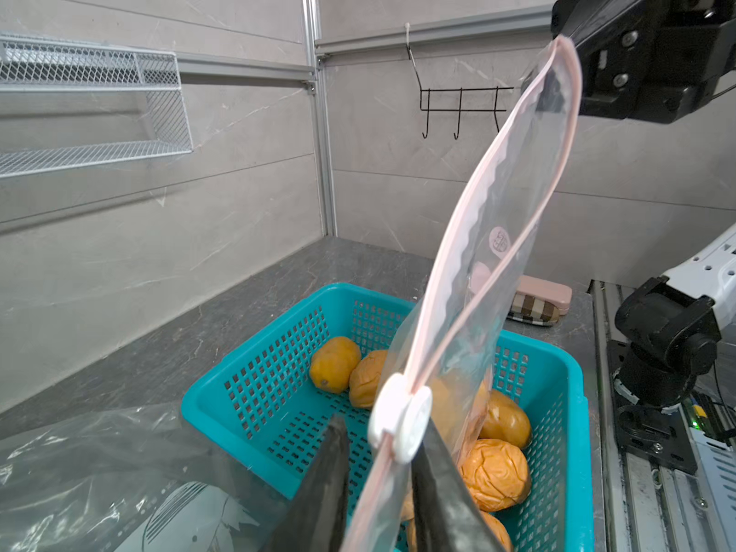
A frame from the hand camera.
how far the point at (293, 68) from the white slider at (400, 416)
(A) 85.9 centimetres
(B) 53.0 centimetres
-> (A) 85.9 centimetres
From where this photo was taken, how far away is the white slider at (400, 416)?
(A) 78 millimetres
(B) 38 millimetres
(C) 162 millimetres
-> (A) 78 millimetres
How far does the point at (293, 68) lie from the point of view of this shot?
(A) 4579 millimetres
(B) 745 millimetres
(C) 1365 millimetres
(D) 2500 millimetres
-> (B) 745 millimetres
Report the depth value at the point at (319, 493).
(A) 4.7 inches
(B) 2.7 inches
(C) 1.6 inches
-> (B) 2.7 inches
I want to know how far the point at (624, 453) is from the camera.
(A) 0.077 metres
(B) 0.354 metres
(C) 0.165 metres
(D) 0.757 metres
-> (B) 0.354 metres
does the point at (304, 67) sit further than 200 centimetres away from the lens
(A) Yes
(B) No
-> (B) No
